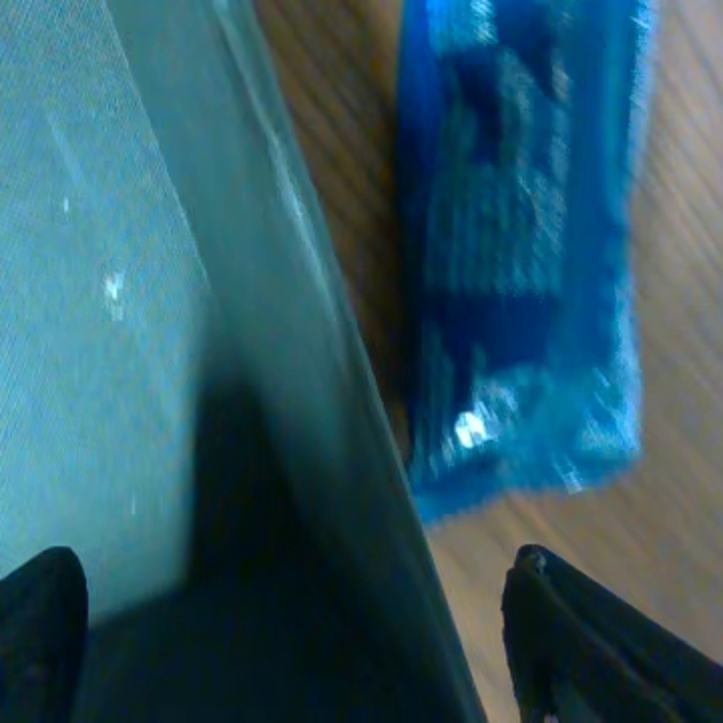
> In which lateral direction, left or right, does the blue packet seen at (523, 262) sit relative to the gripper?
Right.
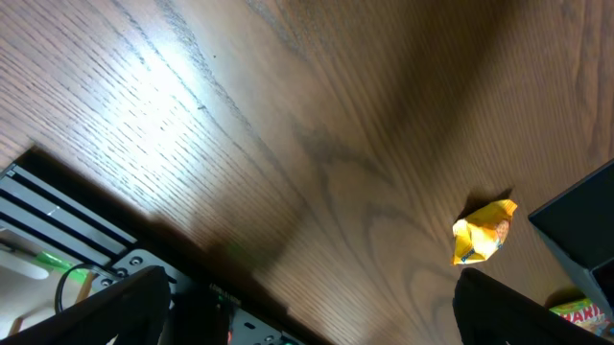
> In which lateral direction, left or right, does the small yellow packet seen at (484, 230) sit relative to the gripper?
Right.
